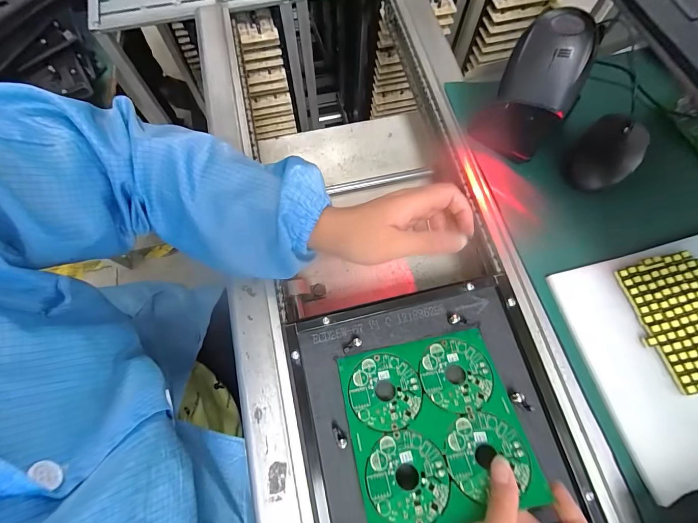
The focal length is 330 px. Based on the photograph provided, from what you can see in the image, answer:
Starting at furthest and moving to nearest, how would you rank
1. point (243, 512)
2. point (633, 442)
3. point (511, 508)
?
point (243, 512), point (633, 442), point (511, 508)

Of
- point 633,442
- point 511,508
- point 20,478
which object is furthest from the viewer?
point 633,442

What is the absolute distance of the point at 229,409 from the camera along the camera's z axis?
1.528 feet

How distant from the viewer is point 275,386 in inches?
12.17

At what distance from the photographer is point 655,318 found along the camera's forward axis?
31.7cm

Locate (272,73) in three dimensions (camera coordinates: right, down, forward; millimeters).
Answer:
(-151, -369, 650)

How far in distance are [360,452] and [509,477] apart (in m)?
0.118

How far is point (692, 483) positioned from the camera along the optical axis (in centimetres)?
27.4

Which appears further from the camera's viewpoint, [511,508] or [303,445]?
[303,445]

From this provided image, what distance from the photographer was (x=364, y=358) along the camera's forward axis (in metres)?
0.323

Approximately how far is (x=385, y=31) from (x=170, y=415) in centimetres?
69.3

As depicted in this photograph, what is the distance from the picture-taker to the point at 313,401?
312mm

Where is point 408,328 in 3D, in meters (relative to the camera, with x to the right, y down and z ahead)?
(0.060, 0.068, 0.335)

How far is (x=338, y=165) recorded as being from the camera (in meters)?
0.525

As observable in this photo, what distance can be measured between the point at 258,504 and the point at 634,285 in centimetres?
40.5

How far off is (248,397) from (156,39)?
1.473m

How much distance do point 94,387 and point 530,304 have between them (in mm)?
396

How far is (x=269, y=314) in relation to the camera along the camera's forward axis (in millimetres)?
332

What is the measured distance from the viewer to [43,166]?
24.4 centimetres

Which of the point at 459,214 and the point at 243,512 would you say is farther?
the point at 243,512

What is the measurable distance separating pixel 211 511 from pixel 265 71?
706mm

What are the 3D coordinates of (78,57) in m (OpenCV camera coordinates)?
(-0.457, -0.345, 0.559)
